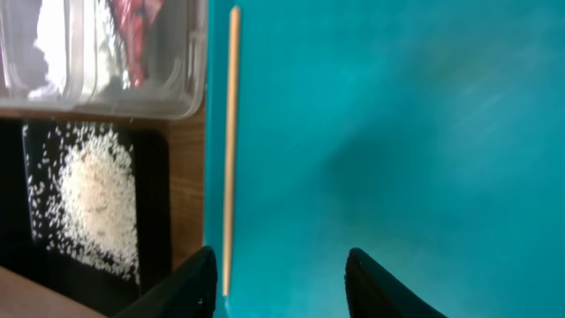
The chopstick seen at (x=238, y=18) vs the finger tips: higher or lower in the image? The chopstick seen at (x=238, y=18) is higher in the image.
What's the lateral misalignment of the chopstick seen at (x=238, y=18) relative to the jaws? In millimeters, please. Close to 33 mm to the left.
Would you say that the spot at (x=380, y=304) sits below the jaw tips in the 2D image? Yes.
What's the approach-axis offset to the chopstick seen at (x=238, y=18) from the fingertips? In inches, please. Something like 6.8 in.
